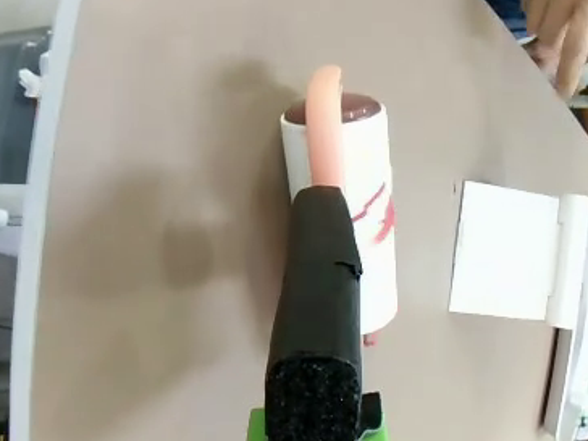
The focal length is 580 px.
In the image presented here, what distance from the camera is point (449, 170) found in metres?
0.419

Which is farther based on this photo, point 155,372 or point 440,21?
point 440,21

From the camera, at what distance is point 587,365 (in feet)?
3.219

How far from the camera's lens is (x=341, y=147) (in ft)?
0.672

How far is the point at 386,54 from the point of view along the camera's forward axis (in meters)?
0.339

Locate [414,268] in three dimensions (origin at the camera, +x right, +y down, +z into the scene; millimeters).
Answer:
(81, 32, 383)

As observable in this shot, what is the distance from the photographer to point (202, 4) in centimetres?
22.4

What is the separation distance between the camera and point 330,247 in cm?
14.9

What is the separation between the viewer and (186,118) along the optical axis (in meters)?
0.221

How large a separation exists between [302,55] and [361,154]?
0.078 meters

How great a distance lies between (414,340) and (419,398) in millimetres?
51

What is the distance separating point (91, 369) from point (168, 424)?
4.8 cm

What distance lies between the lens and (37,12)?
39.01 inches

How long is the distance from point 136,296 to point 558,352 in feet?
2.430

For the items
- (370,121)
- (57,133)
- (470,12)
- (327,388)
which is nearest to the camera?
(327,388)

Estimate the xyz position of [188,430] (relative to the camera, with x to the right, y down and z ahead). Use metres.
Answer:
(-0.045, 0.088, 0.231)

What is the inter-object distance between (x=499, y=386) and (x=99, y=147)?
51.7 cm

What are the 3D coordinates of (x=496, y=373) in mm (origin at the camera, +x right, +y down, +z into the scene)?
(211, 155, 564)

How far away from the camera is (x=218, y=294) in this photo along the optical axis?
24.2 centimetres

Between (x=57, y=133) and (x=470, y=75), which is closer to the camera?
(x=57, y=133)

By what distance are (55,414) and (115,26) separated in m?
0.136

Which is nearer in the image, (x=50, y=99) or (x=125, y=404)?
(x=50, y=99)

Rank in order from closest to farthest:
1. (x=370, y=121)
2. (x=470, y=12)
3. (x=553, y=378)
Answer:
(x=370, y=121)
(x=470, y=12)
(x=553, y=378)
